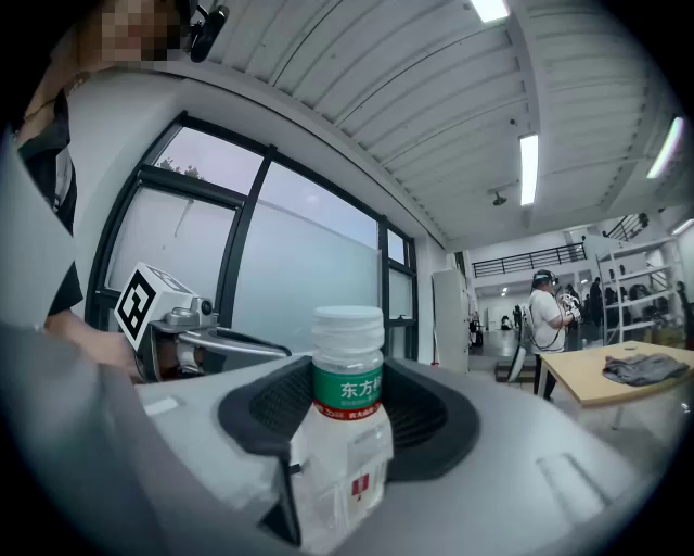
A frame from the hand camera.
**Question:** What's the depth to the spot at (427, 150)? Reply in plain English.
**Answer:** About 1.49 metres from the camera.

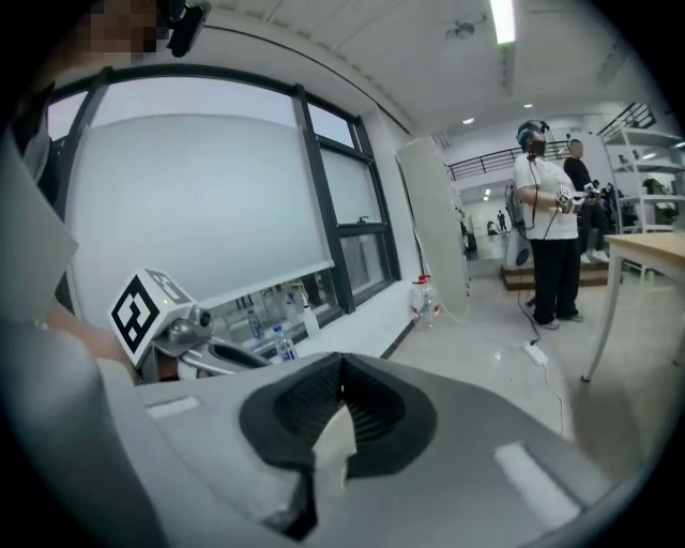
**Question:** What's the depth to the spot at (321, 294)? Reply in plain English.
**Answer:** About 1.27 metres from the camera.

